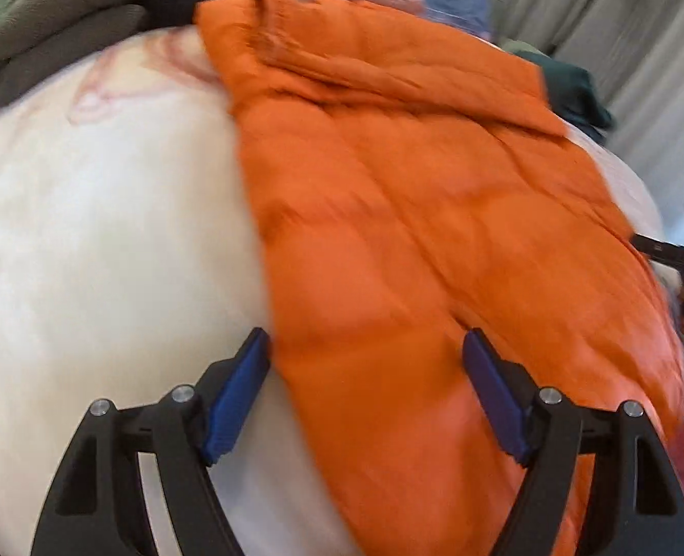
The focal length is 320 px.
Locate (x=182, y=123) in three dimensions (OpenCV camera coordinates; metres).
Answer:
(-0.100, -0.091, 0.158)

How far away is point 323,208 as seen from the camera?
4.99 inches

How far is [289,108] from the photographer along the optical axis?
0.16 metres

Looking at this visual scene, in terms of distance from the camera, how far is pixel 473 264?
5.68 inches

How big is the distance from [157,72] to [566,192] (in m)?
0.35

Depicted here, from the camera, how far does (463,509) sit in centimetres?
8.3

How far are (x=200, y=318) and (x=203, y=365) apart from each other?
0.059 ft

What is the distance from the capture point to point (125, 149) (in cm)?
13.6

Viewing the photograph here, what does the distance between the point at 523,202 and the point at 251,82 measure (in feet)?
0.64

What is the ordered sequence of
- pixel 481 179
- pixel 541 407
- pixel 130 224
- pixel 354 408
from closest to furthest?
pixel 541 407
pixel 354 408
pixel 130 224
pixel 481 179

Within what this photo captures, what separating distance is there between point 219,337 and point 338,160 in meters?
0.10

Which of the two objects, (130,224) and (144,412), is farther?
(130,224)

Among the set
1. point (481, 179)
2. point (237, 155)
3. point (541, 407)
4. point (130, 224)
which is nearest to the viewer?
point (541, 407)

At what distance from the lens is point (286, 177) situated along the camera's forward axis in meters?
0.13

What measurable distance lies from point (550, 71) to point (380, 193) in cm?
58.7

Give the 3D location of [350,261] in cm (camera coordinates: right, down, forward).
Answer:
(0.3, -0.6, 12.0)

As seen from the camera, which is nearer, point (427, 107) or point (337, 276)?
point (337, 276)

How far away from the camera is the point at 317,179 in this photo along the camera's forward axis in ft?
0.44

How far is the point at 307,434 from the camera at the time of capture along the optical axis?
0.10m

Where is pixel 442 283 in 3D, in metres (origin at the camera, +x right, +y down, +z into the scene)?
(0.044, 0.003, 0.135)

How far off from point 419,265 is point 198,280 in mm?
94

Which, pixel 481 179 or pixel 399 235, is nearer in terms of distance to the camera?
pixel 399 235

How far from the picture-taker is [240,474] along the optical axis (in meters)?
0.09
